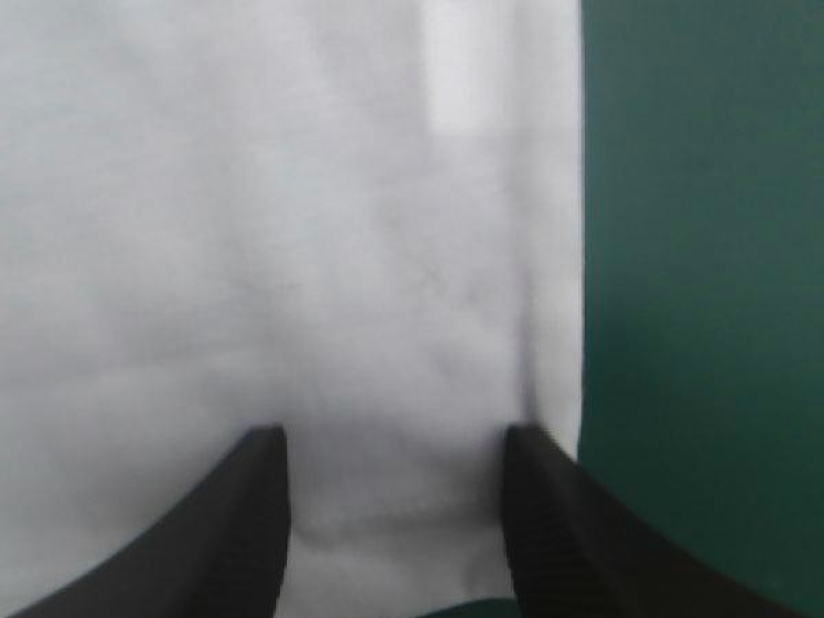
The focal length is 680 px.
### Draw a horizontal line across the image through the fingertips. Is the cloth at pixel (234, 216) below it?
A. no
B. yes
A.

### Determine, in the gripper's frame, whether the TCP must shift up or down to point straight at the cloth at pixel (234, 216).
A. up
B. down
A.

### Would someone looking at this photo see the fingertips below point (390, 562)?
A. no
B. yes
A.

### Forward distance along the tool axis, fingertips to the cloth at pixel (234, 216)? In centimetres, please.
0.5 centimetres

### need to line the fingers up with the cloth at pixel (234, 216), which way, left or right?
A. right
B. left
B.

